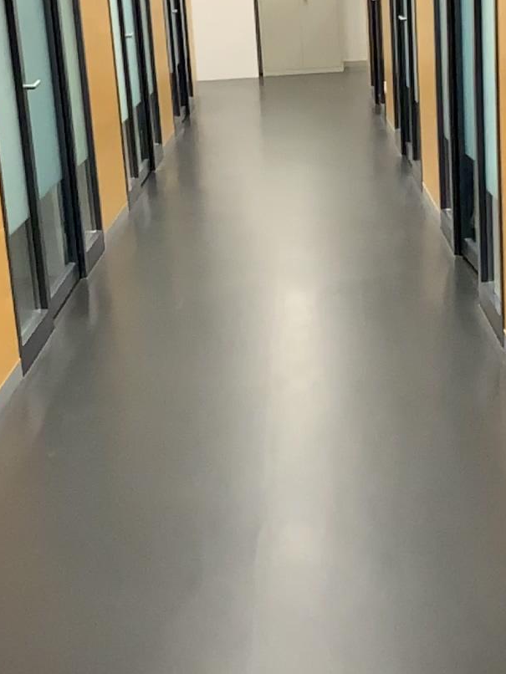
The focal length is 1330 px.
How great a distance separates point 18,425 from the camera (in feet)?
14.4

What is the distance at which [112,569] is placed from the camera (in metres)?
3.38

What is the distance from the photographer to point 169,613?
3134 millimetres

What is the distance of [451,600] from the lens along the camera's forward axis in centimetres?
309

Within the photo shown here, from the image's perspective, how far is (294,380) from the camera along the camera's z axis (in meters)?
4.69

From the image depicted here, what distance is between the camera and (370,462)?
3943 millimetres
